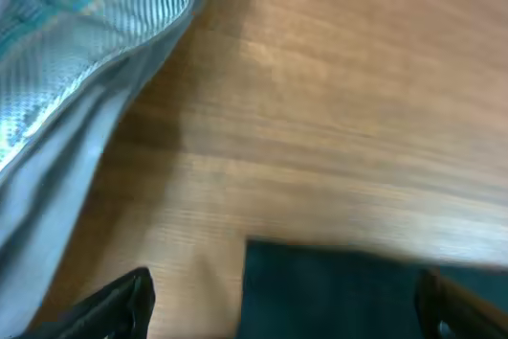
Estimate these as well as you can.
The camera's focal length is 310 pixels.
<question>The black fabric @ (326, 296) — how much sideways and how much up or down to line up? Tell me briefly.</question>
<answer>0.021 meters to the right and 0.056 meters down.</answer>
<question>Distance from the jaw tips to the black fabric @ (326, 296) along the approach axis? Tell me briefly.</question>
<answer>0.046 meters ahead.</answer>
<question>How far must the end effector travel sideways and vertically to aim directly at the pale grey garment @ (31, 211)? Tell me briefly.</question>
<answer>Roughly 0.071 meters to the left and 0.024 meters up.</answer>
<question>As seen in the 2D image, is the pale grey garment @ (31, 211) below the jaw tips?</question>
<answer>No.</answer>
